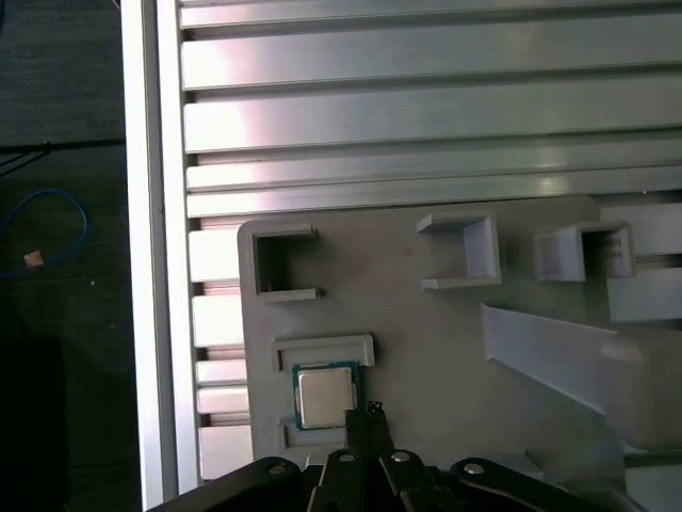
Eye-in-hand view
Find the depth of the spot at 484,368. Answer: 24.8 cm
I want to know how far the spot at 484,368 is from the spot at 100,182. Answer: 117.7 cm
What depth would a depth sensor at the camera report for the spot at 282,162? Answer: 26.0 cm
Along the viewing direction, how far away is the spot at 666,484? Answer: 25.2 cm
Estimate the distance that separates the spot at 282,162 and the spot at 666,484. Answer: 30.4 cm
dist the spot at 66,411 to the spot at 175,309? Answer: 110.9 cm
